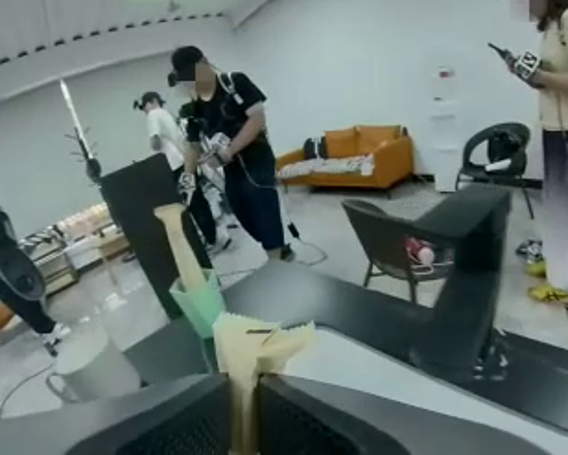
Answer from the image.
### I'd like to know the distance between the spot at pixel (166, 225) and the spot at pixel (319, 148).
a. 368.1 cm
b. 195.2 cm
a

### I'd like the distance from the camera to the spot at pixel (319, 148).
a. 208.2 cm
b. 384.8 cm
b

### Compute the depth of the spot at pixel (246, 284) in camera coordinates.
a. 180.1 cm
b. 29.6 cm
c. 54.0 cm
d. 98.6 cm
c

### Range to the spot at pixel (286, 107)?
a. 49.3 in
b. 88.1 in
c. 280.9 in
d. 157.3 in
d

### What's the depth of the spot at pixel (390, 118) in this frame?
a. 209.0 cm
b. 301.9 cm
b

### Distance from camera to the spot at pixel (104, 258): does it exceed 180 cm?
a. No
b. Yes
b

